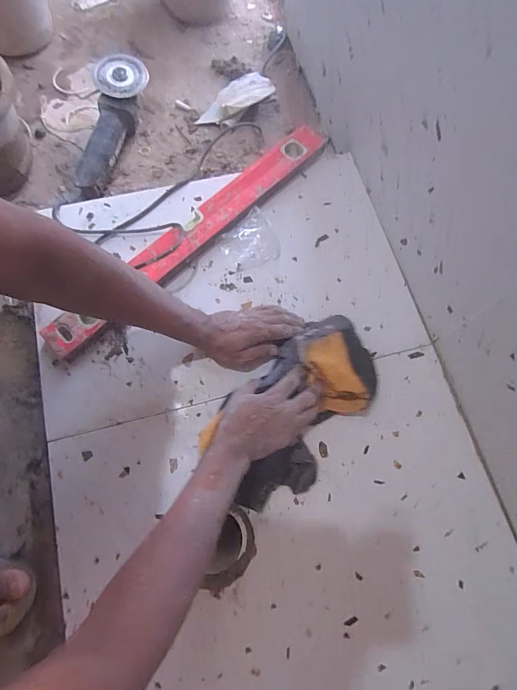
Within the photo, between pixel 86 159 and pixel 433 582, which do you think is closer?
pixel 433 582

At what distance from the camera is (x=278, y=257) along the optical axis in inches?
24.64

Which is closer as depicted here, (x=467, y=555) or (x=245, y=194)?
(x=467, y=555)

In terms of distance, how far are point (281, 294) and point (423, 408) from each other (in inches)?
11.14

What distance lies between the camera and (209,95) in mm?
840

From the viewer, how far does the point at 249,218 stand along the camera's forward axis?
63.4cm

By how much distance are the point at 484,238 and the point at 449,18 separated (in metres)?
0.246

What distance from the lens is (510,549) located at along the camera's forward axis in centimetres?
50.5

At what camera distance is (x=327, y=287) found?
61.8 cm

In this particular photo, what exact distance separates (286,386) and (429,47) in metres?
0.455

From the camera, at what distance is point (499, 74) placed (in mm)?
372

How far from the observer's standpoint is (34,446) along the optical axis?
0.533m

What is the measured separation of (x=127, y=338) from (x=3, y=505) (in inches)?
11.22

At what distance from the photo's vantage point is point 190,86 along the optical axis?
85.1cm

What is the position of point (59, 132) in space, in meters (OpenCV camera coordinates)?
(-0.425, -0.453, 0.793)

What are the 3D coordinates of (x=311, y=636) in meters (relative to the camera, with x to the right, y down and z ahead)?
(0.067, 0.368, 0.468)

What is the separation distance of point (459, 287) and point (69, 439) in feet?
1.924

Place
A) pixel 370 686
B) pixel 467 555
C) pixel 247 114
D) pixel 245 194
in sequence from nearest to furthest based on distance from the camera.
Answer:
pixel 370 686
pixel 467 555
pixel 245 194
pixel 247 114

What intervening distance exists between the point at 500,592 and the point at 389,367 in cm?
32.6

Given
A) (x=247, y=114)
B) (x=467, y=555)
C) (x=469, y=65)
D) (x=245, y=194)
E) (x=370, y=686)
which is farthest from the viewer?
(x=247, y=114)

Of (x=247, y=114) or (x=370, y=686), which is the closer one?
(x=370, y=686)

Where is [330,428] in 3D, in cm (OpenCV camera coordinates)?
(10.5, 12.3, 54.6)

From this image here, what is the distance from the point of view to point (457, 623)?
477mm
